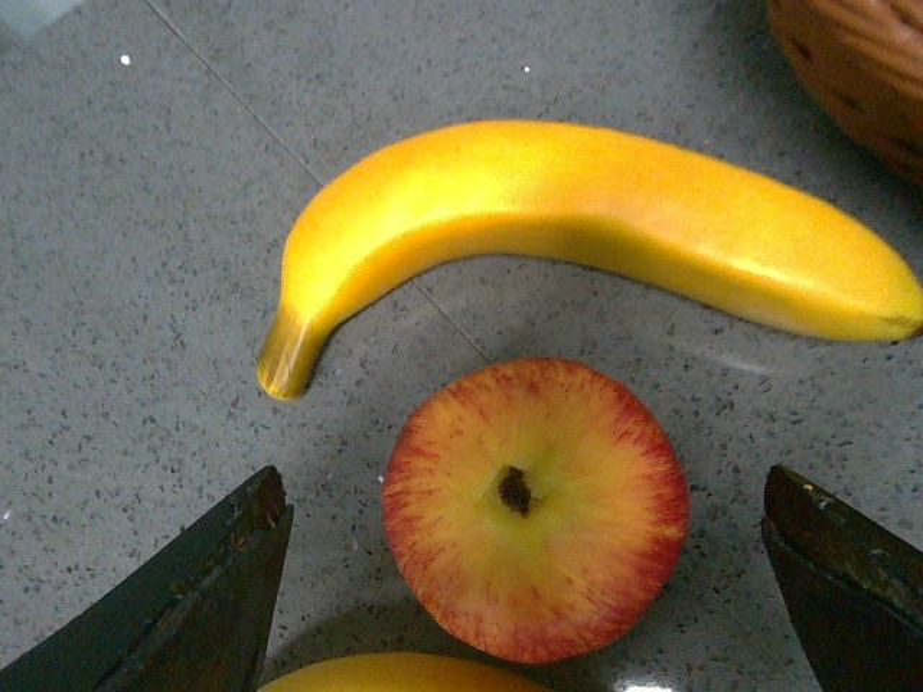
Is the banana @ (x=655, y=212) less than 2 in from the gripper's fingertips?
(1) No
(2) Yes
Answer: (1) No
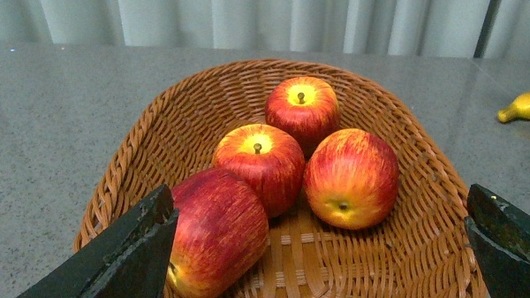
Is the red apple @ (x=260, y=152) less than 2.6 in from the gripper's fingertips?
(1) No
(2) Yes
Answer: (1) No
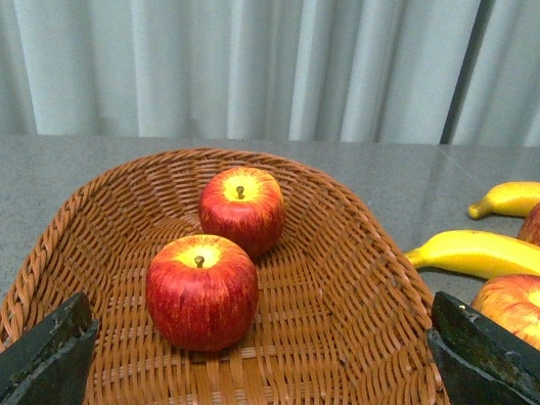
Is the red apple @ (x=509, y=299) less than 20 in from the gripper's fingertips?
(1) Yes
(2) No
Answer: (1) Yes
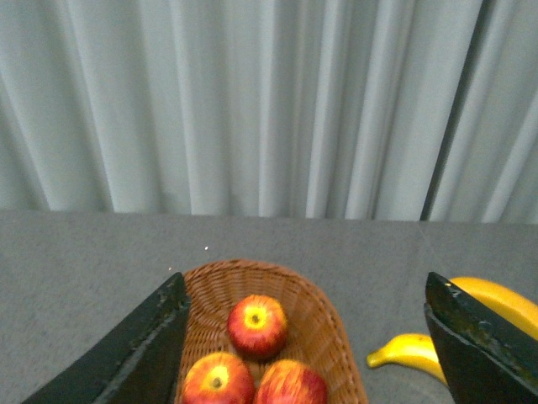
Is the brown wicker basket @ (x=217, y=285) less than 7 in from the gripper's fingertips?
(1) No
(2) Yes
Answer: (1) No
